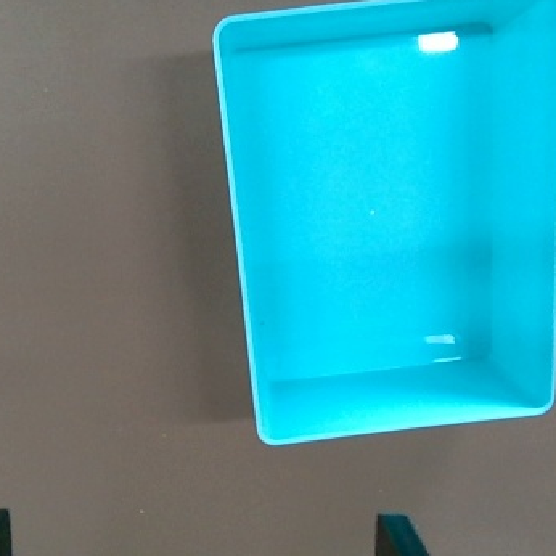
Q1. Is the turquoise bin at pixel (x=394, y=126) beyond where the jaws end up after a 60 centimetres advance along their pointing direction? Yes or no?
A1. no

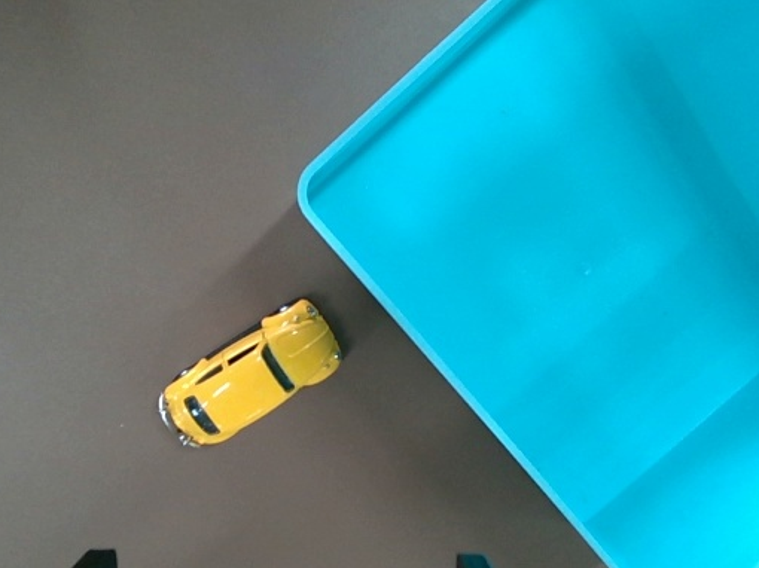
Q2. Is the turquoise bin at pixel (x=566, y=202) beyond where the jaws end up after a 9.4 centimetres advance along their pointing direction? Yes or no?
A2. yes

